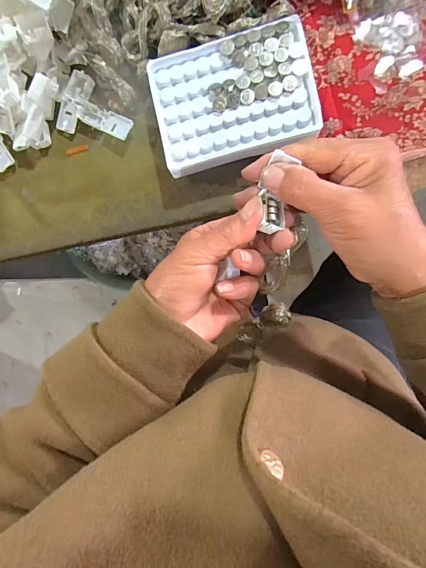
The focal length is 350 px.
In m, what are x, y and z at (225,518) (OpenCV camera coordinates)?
(0.006, 0.105, 0.158)

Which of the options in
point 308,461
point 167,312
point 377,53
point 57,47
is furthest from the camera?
point 57,47

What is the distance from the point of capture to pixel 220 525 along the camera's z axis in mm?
156

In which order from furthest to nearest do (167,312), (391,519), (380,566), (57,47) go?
(57,47) > (167,312) > (391,519) > (380,566)

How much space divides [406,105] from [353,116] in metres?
0.04

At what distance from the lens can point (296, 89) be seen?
0.28 metres

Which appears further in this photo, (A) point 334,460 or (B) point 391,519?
(A) point 334,460

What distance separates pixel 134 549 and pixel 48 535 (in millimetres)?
38

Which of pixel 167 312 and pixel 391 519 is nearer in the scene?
pixel 391 519

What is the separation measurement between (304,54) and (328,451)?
0.28 metres

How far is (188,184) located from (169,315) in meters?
0.15

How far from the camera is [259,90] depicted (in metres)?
0.28

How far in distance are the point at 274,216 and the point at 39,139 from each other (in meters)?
0.24

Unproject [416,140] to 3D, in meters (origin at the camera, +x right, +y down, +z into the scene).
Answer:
(0.163, -0.115, 0.281)

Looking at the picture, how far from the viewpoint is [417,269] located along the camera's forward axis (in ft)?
0.70

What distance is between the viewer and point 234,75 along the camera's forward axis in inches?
11.19

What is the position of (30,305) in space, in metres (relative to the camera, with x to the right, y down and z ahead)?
(-0.589, 0.068, 1.135)

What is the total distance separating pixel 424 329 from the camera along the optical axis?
0.22 meters

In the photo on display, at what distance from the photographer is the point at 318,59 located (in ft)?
0.94

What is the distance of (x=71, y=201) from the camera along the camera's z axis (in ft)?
1.12

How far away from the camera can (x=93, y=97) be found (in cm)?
33.3

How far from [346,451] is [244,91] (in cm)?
26.4

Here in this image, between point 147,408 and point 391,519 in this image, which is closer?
point 391,519
